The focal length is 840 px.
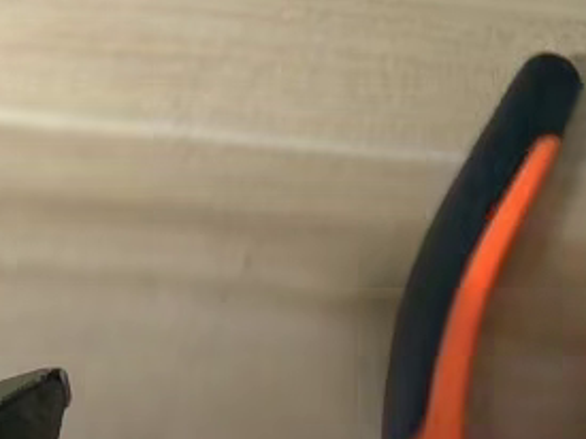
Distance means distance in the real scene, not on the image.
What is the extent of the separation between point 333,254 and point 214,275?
23 mm

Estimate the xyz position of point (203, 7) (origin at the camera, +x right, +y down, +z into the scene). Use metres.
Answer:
(-0.019, -0.045, 0.185)

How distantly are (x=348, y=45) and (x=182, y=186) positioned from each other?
0.045 m

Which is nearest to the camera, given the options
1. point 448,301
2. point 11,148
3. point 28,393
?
point 28,393

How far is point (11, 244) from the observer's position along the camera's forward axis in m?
0.167

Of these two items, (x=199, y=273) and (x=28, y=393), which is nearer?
(x=28, y=393)

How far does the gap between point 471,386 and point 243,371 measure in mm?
41

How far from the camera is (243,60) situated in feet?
0.588

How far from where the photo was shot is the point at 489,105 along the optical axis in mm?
169

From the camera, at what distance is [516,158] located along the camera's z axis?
15.3 cm

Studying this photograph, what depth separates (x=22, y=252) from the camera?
16.6 centimetres

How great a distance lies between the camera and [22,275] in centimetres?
16.4

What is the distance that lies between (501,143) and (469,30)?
3.3 cm

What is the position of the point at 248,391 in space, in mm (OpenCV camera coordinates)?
(-8, 31, 151)

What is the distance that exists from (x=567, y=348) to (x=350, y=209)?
48mm

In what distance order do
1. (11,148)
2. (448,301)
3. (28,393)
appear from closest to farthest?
(28,393) → (448,301) → (11,148)

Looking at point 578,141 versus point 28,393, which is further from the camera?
point 578,141

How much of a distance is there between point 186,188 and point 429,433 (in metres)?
0.070

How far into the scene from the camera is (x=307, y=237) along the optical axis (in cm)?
16.2

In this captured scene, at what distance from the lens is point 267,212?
0.541 feet

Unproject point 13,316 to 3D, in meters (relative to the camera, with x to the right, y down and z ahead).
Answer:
(-0.054, 0.019, 0.161)

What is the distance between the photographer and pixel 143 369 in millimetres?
154
